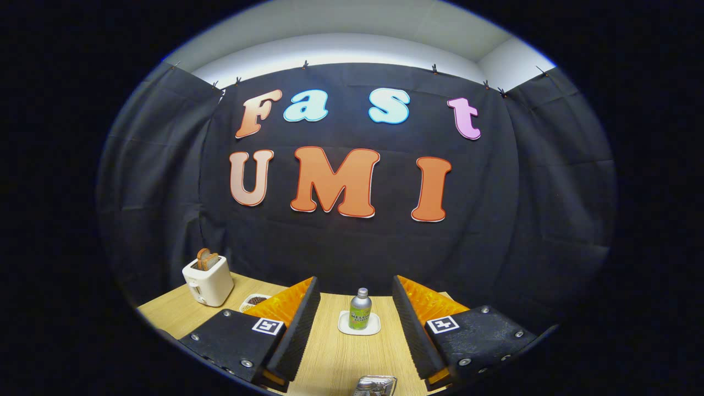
**I want to know how far the small tray at (375, 324) is from the camera.
[A] 82.3 centimeters [B] 141.1 centimeters [C] 28.1 centimeters [D] 48.1 centimeters**
D

**Checking: how far is the spot at pixel (306, 153) from my camera right now?
[A] 155.2 centimeters [B] 36.3 centimeters [C] 75.1 centimeters**
C

**how far away is the spot at pixel (236, 148) from the camera in this shot
[A] 42.5 centimeters [B] 23.0 centimeters [C] 78.8 centimeters**
C

**Please tell me the depth of the spot at pixel (224, 252) as seen from the camera.
[A] 189.9 centimeters [B] 865.0 centimeters [C] 405.3 centimeters [D] 88.9 centimeters**
D

**At what distance from the camera does the spot at pixel (477, 293) appear?
[A] 319.5 centimeters [B] 68.4 centimeters [C] 147.8 centimeters**
B

**Please report the distance between the lens and the spot at pixel (333, 166).
[A] 75.0 centimeters [B] 162.1 centimeters**
A

**How far would I have to move to get from the small tray at (375, 324) to the spot at pixel (333, 166) in a straight line?
[A] 146.2 centimeters [B] 18.0 centimeters [C] 72.7 centimeters [D] 36.1 centimeters**
C

